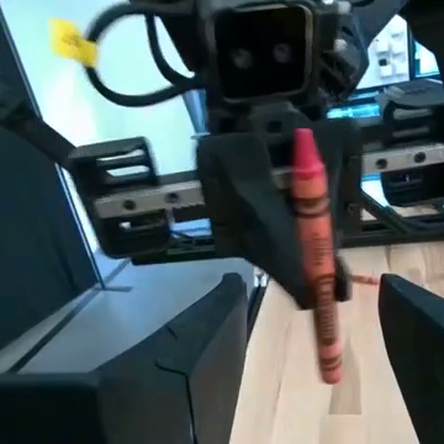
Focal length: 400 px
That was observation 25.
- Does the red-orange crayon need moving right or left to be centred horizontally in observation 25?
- left
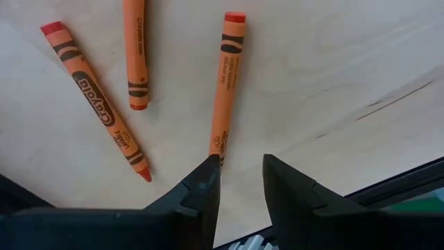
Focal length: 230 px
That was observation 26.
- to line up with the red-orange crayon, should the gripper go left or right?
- left
